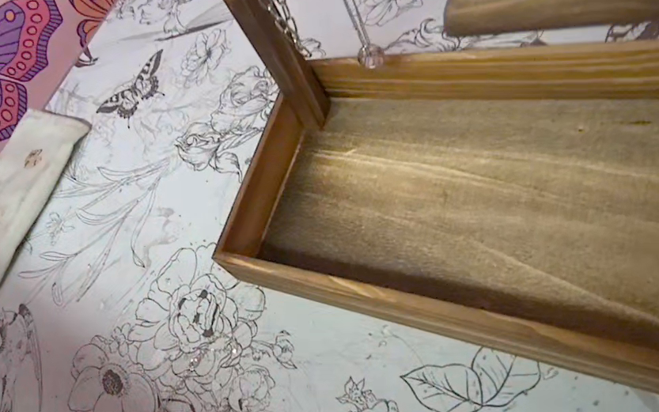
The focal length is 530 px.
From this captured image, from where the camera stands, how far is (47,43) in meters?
0.64

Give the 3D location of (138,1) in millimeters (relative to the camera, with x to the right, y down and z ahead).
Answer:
(-223, -219, 599)

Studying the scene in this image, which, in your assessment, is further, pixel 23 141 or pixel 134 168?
pixel 23 141

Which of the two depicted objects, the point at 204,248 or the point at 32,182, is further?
the point at 32,182

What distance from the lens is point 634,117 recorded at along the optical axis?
0.32m

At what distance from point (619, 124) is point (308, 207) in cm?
17.5

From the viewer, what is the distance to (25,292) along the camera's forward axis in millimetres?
445

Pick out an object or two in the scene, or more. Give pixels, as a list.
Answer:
- clear bead [367, 57]

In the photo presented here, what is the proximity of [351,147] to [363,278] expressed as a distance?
0.307 feet

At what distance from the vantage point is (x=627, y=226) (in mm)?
295

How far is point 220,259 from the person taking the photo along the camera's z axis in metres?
0.33

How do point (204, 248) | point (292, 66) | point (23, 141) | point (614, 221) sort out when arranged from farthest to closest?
point (23, 141), point (204, 248), point (292, 66), point (614, 221)

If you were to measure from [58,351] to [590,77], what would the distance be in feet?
1.32

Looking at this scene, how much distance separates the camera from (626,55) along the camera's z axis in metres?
0.30

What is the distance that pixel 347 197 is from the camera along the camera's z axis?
1.190ft

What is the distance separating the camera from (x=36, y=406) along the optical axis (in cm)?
37.9

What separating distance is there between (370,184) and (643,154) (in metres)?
0.14

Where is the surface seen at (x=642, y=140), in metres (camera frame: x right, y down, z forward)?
(0.154, -0.029, 0.315)
